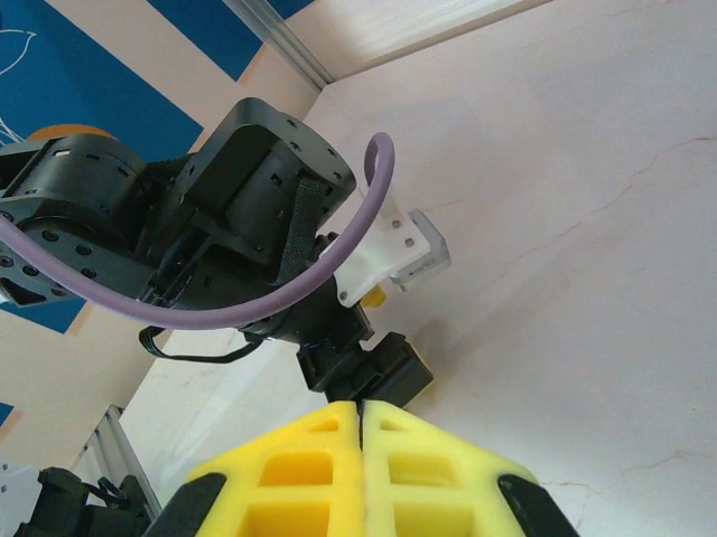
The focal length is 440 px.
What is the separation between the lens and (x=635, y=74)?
0.364 meters

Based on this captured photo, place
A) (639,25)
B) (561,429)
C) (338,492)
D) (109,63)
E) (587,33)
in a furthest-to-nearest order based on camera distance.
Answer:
(109,63) > (587,33) > (639,25) > (561,429) > (338,492)

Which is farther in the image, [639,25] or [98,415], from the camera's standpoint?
[98,415]

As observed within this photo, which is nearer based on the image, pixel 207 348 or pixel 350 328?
pixel 350 328

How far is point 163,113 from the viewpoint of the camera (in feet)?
2.407

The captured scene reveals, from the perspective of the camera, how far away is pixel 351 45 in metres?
0.775

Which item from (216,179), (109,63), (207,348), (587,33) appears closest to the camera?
(216,179)

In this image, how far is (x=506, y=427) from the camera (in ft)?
0.934

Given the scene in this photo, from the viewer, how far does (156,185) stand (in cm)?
23.9

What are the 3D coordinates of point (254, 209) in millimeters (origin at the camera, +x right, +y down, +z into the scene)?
(-50, -29, 215)

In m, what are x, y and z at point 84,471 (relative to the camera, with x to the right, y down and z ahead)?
(-0.421, 0.315, 0.676)

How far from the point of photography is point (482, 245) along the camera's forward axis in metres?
0.380

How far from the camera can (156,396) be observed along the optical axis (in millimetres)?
648

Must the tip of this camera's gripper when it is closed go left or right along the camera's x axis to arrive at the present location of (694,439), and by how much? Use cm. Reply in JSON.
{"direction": "right", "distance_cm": 16.9}

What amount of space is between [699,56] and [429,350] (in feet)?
1.003

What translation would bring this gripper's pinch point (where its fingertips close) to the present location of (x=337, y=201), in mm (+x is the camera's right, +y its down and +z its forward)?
(-11, -68, 131)

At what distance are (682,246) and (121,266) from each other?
0.318m

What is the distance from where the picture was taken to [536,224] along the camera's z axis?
1.160 feet

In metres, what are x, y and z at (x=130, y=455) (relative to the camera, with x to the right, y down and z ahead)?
(-0.313, 0.260, 0.605)

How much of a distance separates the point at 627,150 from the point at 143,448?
0.652 m

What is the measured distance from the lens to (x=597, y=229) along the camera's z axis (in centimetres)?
31.4

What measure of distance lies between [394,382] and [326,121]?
0.583 m

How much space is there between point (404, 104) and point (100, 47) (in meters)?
0.478

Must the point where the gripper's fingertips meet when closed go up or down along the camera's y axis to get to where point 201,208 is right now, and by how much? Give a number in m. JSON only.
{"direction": "up", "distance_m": 0.063}

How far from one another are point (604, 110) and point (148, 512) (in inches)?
24.35

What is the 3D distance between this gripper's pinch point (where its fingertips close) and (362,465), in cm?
2.8

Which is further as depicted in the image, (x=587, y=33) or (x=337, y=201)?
(x=587, y=33)
